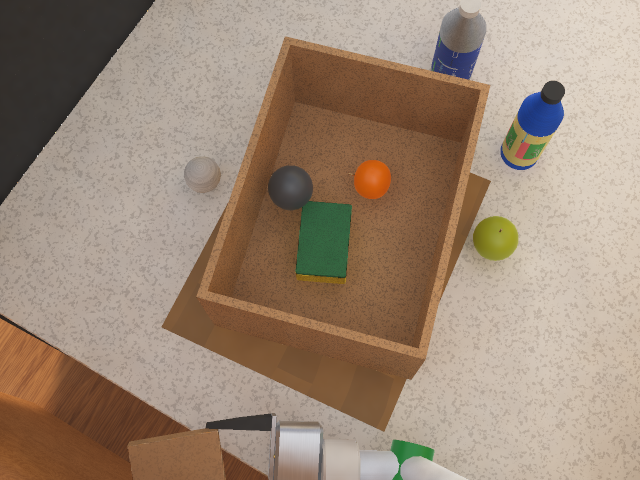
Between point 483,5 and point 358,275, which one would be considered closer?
point 358,275

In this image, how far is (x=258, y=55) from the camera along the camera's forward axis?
50.92 inches

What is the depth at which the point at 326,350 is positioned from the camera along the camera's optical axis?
1.08 m

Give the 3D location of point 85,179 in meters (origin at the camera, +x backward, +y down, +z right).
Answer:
(-1.224, -0.096, -0.373)

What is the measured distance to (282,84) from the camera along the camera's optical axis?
3.671 feet

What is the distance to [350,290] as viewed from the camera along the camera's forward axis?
1.16 m

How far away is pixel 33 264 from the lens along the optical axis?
3.870ft

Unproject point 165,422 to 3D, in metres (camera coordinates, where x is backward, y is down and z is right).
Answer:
(-1.719, 0.408, -0.345)

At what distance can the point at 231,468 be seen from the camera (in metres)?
1.69

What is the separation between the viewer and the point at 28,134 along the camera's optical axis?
119.5 centimetres

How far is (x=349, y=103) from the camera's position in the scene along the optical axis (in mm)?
1213

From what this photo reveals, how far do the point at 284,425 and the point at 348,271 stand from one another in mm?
281

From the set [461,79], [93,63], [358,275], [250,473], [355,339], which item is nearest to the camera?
[355,339]

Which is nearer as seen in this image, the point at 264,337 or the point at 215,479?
the point at 215,479

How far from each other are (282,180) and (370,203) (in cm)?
16.3

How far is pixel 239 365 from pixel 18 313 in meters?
0.34

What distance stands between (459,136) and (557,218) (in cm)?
19.8
